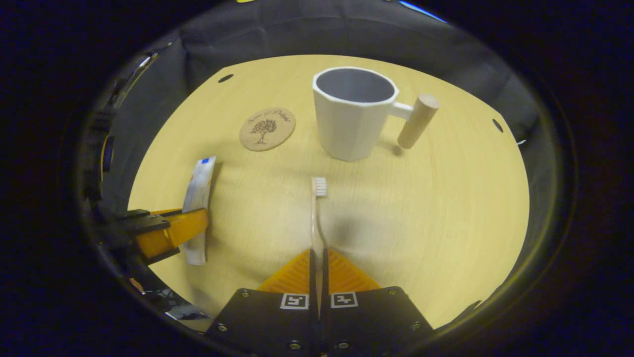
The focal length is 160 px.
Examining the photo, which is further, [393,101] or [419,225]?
[419,225]

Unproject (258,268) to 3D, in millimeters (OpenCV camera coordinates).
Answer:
(-71, 118, 156)

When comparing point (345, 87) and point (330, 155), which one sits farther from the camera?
point (330, 155)

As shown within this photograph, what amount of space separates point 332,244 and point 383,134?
0.610 ft

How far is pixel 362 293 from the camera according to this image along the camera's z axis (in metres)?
0.068

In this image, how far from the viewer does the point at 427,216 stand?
166 mm

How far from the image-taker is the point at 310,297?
0.070 metres

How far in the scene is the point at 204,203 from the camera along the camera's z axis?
0.585 feet

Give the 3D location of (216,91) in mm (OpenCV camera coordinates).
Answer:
(-283, -287, 308)

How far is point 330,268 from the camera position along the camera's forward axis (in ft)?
0.360

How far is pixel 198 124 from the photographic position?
260 millimetres

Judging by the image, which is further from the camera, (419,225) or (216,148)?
(216,148)

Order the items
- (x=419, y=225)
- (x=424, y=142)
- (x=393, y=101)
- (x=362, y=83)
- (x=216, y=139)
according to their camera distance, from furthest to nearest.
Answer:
(x=216, y=139) > (x=424, y=142) > (x=419, y=225) > (x=362, y=83) > (x=393, y=101)

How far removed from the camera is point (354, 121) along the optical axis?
12.3cm

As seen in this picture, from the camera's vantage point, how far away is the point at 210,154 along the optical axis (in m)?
0.223

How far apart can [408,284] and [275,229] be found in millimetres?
188

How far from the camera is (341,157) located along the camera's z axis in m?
0.194

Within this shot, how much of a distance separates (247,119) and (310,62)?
28.2 cm

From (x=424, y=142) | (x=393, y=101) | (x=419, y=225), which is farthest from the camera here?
(x=424, y=142)

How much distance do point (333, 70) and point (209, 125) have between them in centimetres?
26.9

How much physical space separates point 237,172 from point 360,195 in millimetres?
169

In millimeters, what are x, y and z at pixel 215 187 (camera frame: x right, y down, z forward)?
(-150, 8, 199)

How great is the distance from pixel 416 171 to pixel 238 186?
244 mm
